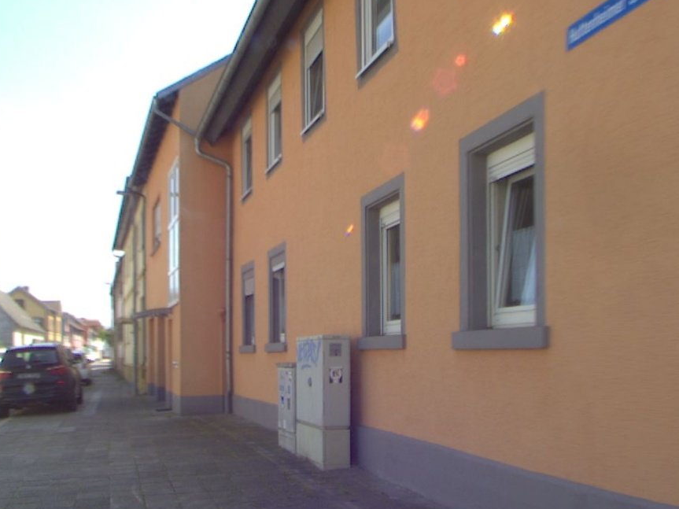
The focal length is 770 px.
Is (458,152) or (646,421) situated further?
(458,152)

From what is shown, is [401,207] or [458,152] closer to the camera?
[458,152]

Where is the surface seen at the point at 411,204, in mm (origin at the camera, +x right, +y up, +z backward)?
(670, 447, -7510)

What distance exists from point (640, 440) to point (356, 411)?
4.68 metres

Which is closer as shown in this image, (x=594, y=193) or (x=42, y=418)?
(x=594, y=193)

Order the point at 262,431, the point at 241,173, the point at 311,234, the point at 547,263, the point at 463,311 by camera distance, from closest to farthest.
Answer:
1. the point at 547,263
2. the point at 463,311
3. the point at 311,234
4. the point at 262,431
5. the point at 241,173

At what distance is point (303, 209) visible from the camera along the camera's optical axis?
1114 centimetres

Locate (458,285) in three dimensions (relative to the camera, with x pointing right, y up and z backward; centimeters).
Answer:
(98, -26, -655)

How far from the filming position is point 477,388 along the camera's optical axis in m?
6.11

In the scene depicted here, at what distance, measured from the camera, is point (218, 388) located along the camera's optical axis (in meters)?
16.0

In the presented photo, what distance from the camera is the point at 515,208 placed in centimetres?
648

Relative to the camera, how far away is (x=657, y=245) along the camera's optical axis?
173 inches

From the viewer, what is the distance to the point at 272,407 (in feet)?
41.1

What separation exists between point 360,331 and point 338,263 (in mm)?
1134

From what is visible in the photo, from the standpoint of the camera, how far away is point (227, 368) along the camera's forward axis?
1593 cm

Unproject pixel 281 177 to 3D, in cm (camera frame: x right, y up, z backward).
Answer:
(-94, 115, -1232)

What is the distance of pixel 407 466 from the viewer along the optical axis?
725 centimetres

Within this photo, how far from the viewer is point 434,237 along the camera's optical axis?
7006mm

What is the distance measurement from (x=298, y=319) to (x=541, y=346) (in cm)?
630

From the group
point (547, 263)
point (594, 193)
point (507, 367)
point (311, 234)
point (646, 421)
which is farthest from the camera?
point (311, 234)

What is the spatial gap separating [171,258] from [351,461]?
10916 mm

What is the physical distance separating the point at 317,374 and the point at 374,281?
1189mm

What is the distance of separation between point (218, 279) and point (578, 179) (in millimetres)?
11971
